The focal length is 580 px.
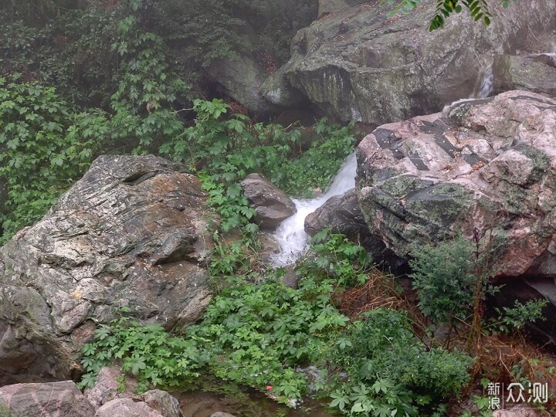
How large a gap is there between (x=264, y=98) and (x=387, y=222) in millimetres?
5187

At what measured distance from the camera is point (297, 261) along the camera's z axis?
23.7 feet

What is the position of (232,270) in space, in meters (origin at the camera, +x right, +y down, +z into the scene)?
(-0.57, 0.78, 7.30)

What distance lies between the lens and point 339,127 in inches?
389

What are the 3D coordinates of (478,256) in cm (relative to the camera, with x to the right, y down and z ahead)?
(182, 44, 527)

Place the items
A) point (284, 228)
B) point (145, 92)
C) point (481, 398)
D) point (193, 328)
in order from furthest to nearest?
point (145, 92) → point (284, 228) → point (193, 328) → point (481, 398)

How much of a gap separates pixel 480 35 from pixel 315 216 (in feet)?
11.9

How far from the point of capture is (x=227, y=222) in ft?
25.3

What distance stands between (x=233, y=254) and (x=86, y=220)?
1.86 meters

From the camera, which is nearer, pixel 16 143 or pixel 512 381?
pixel 512 381

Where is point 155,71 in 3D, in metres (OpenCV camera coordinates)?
(-2.14, -2.39, 10.13)

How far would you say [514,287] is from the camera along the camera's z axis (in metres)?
5.88

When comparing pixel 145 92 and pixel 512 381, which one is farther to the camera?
pixel 145 92

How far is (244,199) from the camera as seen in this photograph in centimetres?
804

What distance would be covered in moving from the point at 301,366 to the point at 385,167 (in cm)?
234

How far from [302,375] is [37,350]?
116 inches

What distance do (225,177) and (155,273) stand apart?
202cm

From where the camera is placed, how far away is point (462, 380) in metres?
4.71

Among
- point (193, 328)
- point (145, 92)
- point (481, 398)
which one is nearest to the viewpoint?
point (481, 398)

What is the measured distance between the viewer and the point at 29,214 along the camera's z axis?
29.0 ft

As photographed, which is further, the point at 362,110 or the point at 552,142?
the point at 362,110

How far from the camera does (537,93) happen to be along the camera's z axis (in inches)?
273

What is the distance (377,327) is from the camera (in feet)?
17.6
